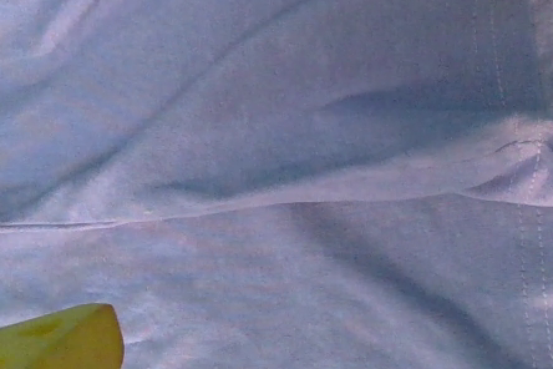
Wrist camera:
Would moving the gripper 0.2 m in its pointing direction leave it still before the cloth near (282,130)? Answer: No.
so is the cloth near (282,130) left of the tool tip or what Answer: Yes.
